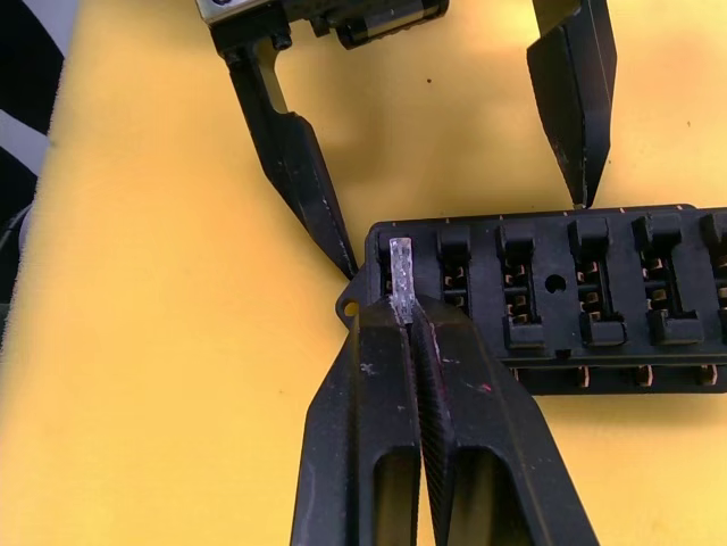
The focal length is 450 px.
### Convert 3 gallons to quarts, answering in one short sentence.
Three gallons is 12 quarts.

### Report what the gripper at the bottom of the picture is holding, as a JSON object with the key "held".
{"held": "small clear strip-like piece"}

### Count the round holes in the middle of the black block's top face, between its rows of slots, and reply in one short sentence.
There is one round hole there.

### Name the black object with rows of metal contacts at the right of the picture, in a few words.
a black fuse box

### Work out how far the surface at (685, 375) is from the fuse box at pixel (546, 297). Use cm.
4.3 cm

